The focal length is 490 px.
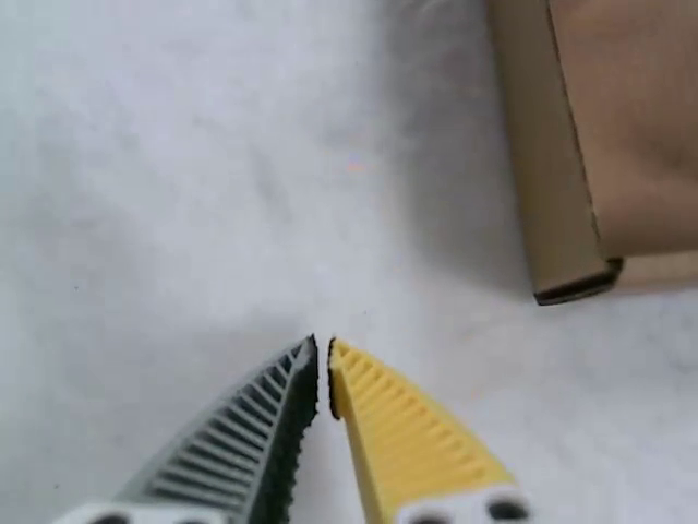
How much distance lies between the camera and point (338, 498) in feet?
0.475

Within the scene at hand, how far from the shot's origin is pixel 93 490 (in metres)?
0.150

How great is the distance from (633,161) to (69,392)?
190 mm

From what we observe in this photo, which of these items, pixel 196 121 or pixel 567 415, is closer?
pixel 567 415

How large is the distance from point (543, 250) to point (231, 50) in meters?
0.125

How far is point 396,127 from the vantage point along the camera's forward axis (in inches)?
6.50

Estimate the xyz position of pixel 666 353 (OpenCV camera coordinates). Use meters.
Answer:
(0.094, 0.027, 0.146)

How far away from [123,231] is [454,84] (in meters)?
0.122

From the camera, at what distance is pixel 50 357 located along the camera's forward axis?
0.158 metres

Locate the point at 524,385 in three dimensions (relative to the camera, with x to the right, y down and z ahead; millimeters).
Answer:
(52, 37, 147)

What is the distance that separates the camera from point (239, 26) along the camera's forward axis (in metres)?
0.176

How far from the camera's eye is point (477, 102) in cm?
16.5

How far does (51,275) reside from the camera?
16.3 centimetres

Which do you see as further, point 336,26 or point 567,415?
point 336,26

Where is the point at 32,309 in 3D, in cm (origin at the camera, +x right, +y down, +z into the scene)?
(-10.4, 1.5, 16.1)

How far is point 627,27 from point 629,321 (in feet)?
0.311

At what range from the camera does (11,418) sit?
0.510 ft

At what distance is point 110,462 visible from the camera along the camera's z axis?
0.151 m

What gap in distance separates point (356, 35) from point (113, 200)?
0.101 meters

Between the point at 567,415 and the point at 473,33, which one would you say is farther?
the point at 473,33

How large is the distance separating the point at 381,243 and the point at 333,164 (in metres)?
0.032
